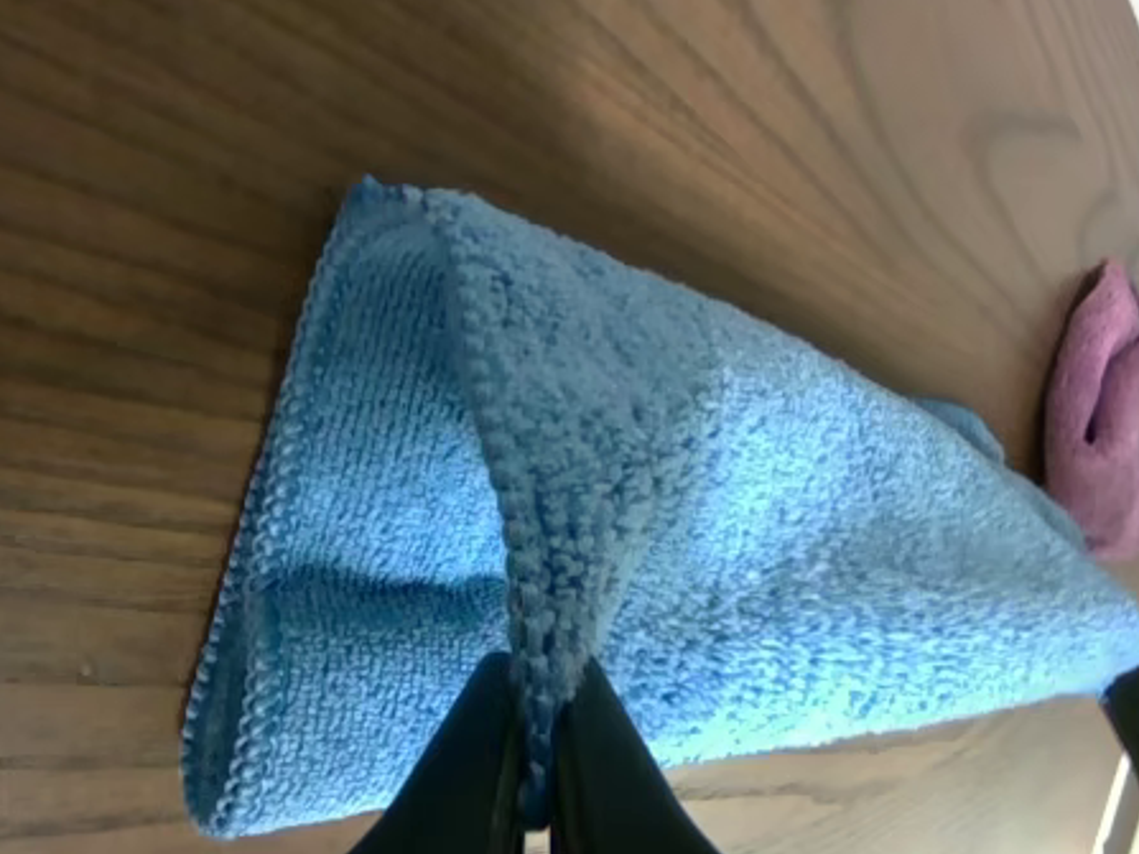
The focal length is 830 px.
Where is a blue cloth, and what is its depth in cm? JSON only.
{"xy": [732, 526], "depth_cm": 14.2}
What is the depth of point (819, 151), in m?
0.211
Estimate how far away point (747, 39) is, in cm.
18.3
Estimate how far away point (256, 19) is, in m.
0.113
